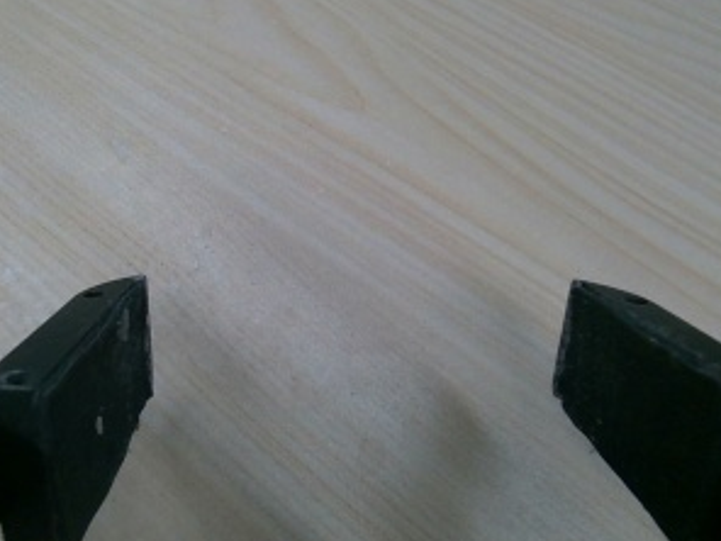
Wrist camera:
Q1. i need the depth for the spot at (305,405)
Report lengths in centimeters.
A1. 11.2 centimeters

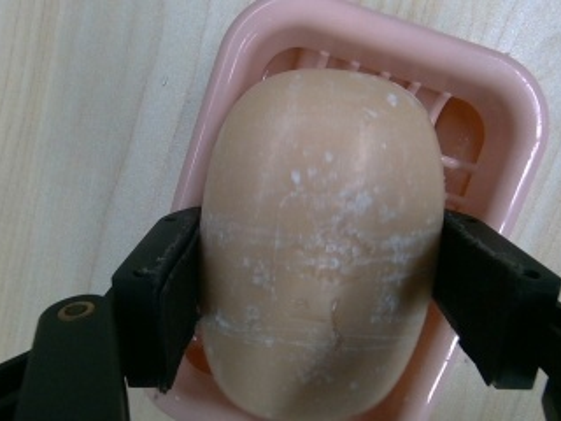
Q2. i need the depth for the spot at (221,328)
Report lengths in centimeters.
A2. 8.1 centimeters

